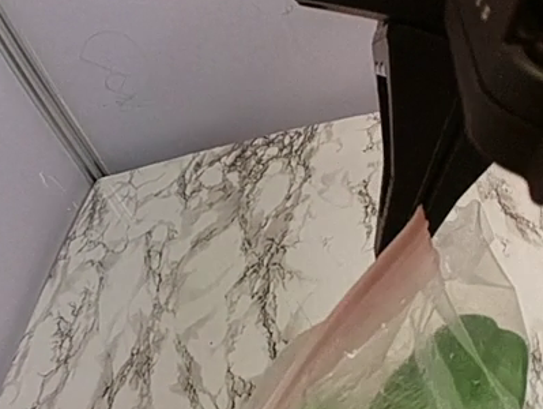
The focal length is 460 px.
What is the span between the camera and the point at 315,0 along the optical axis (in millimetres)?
105

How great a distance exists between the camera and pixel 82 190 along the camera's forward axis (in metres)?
0.815

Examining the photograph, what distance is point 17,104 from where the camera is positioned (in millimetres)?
688

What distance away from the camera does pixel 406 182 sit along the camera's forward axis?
0.126 metres

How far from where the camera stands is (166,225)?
64.9cm

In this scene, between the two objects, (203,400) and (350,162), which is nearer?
(203,400)

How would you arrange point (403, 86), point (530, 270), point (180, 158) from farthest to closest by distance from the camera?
point (180, 158)
point (530, 270)
point (403, 86)

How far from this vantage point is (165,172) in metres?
0.759

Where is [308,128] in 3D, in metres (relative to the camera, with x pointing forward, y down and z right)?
(0.710, -0.118, 0.057)

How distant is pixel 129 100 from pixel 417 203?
70.9 centimetres

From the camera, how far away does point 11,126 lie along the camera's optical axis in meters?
0.668

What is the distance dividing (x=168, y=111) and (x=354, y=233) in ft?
1.350

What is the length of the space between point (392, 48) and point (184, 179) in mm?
638

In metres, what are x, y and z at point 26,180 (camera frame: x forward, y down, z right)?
(0.684, -0.044, -0.403)

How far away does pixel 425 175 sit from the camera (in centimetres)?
12.4

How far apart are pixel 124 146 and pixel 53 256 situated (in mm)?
243

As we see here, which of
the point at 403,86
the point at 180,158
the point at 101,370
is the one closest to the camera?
the point at 403,86

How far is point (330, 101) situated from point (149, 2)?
323 millimetres

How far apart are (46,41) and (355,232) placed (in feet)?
1.938

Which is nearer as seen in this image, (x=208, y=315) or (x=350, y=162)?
(x=208, y=315)

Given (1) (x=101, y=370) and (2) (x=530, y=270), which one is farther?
(1) (x=101, y=370)

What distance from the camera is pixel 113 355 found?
50.1 centimetres

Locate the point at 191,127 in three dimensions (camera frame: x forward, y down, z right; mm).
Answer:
(782, -134, -139)
